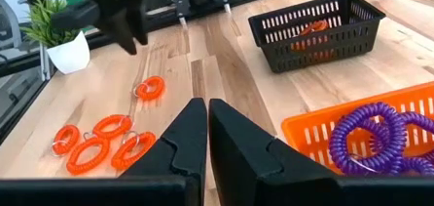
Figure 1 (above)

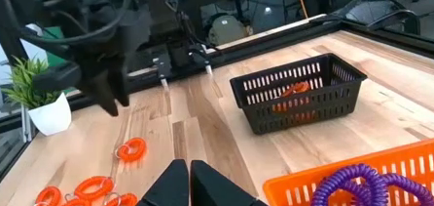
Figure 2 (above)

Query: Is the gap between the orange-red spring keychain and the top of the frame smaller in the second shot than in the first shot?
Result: No
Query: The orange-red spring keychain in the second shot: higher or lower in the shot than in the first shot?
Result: Lower
